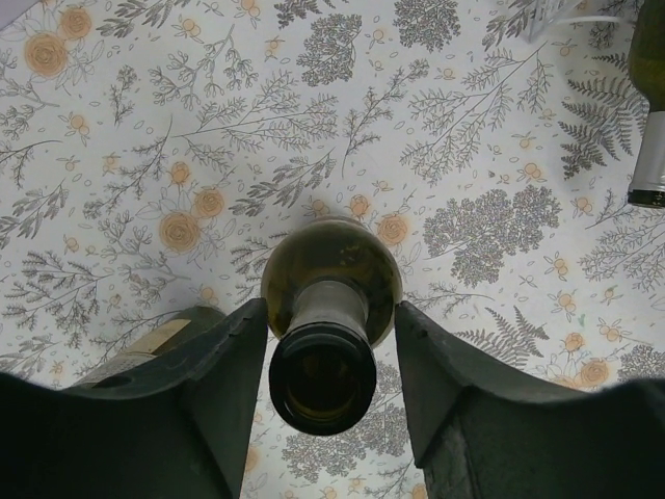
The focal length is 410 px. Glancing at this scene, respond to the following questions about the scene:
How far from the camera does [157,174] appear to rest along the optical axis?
385mm

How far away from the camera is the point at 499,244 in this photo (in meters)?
0.388

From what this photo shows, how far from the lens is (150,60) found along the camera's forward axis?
0.373 metres

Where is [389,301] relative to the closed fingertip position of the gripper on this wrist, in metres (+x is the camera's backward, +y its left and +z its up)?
(-0.051, -0.029, -0.005)

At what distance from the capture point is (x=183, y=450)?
66 mm

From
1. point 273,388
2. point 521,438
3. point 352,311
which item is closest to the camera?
point 521,438

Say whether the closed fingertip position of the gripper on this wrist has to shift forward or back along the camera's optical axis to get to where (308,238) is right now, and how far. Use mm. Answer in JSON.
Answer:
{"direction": "forward", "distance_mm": 47}

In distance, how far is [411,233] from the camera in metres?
0.388

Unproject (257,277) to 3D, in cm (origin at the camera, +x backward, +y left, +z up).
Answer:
(-39.6, 7.5, -2.3)

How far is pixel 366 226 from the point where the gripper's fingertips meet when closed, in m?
0.246

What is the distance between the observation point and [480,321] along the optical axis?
0.398 metres

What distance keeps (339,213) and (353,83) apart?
120 millimetres

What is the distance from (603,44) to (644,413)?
44.7 centimetres

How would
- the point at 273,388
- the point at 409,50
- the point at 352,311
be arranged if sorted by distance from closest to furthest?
the point at 273,388, the point at 352,311, the point at 409,50

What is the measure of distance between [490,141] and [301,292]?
28.5cm

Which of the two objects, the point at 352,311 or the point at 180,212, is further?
the point at 180,212

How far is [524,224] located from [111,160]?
39.9cm

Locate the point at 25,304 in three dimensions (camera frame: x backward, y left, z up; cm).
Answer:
(-40.3, 31.0, -5.1)

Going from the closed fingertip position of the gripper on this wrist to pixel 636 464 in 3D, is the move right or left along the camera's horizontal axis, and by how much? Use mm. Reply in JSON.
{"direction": "right", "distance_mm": 28}

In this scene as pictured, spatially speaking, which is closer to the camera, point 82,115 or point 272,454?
point 82,115

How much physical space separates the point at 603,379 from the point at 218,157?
43.8 centimetres

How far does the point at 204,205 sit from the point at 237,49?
0.147m

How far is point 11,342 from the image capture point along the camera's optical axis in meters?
0.408

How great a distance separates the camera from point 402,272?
393mm

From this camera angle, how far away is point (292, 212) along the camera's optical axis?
0.388 metres

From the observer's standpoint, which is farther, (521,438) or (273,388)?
(273,388)

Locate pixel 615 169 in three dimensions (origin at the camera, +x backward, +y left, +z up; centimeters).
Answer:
(-37.8, -26.6, 7.9)
